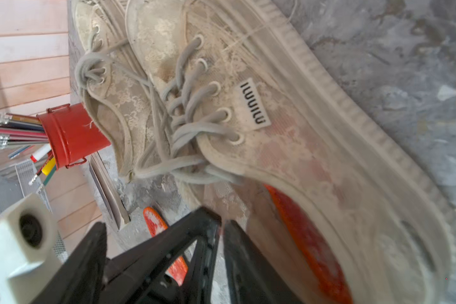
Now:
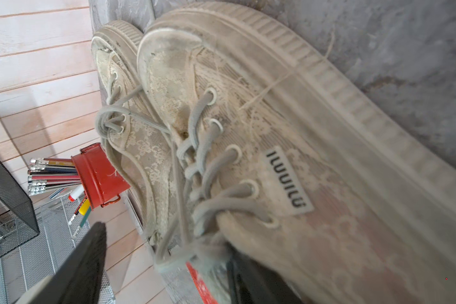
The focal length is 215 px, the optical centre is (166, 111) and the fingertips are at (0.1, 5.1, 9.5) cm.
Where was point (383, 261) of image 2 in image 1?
[312, 153]
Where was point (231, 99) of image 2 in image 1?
[216, 43]
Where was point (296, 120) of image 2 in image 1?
[266, 61]
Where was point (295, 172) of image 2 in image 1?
[261, 98]
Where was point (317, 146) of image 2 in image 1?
[279, 80]
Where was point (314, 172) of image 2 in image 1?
[275, 97]
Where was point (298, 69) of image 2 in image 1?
[270, 24]
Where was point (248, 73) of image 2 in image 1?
[233, 22]
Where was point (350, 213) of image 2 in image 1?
[296, 124]
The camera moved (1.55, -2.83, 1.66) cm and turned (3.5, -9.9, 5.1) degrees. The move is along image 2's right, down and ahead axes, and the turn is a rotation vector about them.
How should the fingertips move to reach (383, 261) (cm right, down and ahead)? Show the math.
Same point in image 1: (312, 153)
Lens distortion: small
Corrected for the turn = (312, 153) rotated by (-3.5, 9.9, -5.1) degrees = (381, 157)
Disparity in y = 157 - 261 = -104 px
Pixels from centre = 157 - 111 = 46 px
Depth = (focal length · move down - pixels from centre · move ahead) / disparity = (215 · (-2.83) - 46 · 1.66) / (-104) = (-608.45 - 76.36) / (-104) = -684.81 / (-104) = 6.6 cm
Right of the camera ≈ 6.7 cm
Down from the camera ≈ 4.3 cm
Offset = (right, down, depth) - fingertips = (6.7, 4.3, 6.6) - (0.1, 5.1, 9.5) = (6.6, -0.8, -2.9) cm
Between the fingers? no
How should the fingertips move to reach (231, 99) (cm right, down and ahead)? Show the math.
Same point in image 1: (216, 43)
Lens distortion: small, but non-square pixels can throw off triangulation
Depth by eye ≈ 10.5 cm
Right of the camera = (x - centre x) · depth / focal length = (231 - 166) · 10.5 / 215 = 3.2 cm
Down from the camera = (y - centre y) · depth / focal length = (99 - 111) · 10.5 / 215 = -0.6 cm
Offset = (right, down, depth) - fingertips = (3.2, -0.6, 10.5) - (0.1, 5.1, 9.5) = (3.1, -5.7, 1.0) cm
Between the fingers? no
